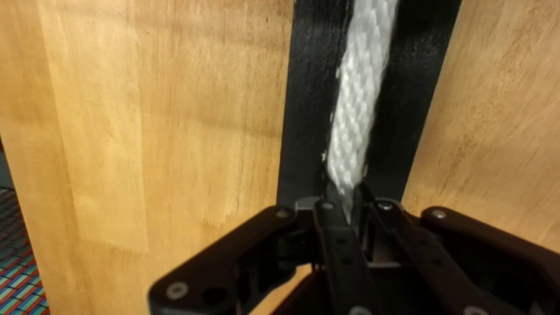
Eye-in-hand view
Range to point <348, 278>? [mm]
Depth: 80 mm.
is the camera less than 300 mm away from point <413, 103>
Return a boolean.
True
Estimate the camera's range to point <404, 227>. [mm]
The camera is 106 mm from point <404, 227>.
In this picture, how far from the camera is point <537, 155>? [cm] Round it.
20 cm, roughly.
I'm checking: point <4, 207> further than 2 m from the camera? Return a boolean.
False
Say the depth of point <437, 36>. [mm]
About 135 mm from the camera.
